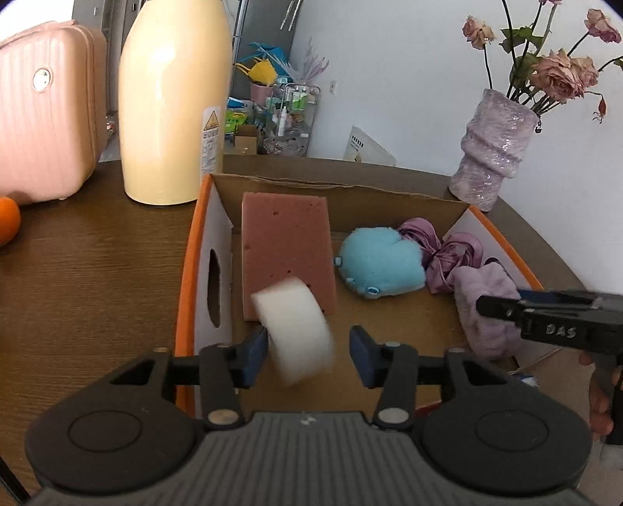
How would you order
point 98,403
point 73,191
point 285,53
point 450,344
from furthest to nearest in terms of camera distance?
point 285,53 → point 73,191 → point 450,344 → point 98,403

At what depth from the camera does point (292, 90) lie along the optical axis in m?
1.650

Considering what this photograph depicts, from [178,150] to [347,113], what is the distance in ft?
4.497

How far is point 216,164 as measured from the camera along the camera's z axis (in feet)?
1.096

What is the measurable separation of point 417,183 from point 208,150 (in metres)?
0.390

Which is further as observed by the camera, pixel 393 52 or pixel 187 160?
pixel 393 52

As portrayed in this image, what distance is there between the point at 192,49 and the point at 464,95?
860 mm

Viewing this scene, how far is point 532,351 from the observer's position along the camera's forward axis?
200 millimetres

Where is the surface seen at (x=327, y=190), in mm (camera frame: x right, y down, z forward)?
(18, -71, 290)

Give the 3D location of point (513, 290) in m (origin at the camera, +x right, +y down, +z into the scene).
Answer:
(0.187, 0.027, 0.220)

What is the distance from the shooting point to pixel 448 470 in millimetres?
39

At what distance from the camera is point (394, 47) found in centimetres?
98.5

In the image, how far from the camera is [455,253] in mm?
280

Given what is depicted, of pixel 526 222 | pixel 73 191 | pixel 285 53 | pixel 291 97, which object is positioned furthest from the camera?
pixel 285 53

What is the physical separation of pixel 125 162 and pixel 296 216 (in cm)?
23.5

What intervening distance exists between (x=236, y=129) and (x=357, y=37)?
110.2 centimetres

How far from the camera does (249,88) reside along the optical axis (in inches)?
90.55

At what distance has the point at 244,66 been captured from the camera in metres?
2.081

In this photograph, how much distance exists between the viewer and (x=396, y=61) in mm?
1001

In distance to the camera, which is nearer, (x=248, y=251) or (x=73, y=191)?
(x=248, y=251)

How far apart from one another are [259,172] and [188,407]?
372 mm

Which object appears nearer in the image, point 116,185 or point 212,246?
point 212,246

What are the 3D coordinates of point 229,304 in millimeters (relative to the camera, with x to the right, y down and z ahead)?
(-64, 35, 224)
